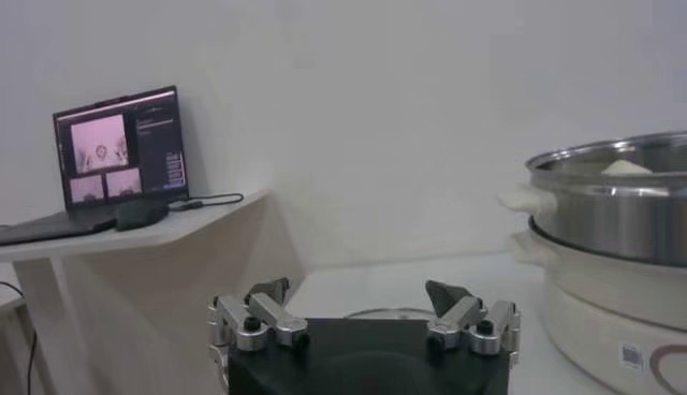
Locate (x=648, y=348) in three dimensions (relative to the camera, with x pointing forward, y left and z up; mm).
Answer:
(307, -267, -131)

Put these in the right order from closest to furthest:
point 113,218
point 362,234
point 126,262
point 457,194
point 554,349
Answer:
1. point 554,349
2. point 113,218
3. point 457,194
4. point 362,234
5. point 126,262

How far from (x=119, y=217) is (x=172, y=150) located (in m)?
0.290

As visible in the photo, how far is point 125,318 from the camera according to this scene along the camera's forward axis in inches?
38.41

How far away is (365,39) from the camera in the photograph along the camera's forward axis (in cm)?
70.1

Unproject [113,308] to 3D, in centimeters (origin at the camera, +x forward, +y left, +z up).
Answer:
(97.7, 64.9, -30.6)

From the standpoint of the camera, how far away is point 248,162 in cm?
80.4

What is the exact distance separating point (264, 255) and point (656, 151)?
73.8 cm

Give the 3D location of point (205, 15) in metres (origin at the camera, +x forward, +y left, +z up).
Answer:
(0.762, 0.304, 0.399)

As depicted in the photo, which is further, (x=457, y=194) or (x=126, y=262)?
(x=126, y=262)

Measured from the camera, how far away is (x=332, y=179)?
0.769m

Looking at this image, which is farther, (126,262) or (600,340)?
(126,262)

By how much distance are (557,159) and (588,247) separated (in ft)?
0.559

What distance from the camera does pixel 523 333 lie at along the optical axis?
0.464 m

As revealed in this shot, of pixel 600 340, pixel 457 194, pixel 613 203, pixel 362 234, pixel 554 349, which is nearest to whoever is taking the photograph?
pixel 613 203

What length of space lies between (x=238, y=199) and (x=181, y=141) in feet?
0.862

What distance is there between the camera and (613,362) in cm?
33.5

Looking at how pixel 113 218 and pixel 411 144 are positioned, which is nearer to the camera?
pixel 113 218

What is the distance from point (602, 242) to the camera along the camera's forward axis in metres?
0.319

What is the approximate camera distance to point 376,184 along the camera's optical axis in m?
0.750

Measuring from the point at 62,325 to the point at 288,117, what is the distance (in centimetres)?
71.6

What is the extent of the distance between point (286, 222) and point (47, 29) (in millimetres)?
751

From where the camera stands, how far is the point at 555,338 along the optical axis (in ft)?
1.364
